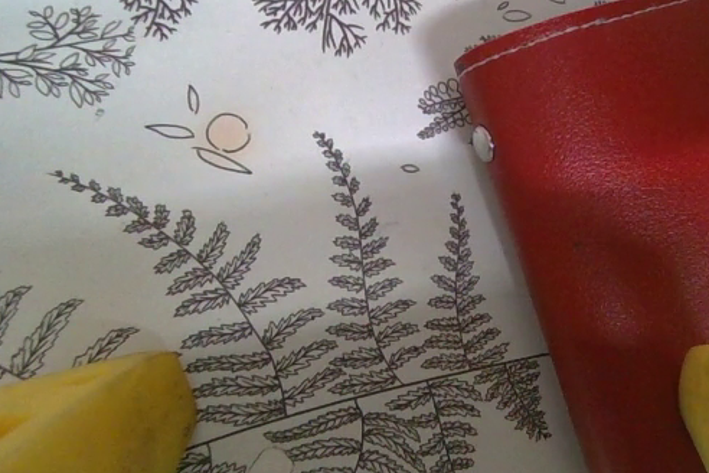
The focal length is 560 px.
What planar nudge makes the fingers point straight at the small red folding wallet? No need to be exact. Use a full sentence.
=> The planar move that aligns the end effector with the small red folding wallet is 43 mm to the right and 23 mm up.
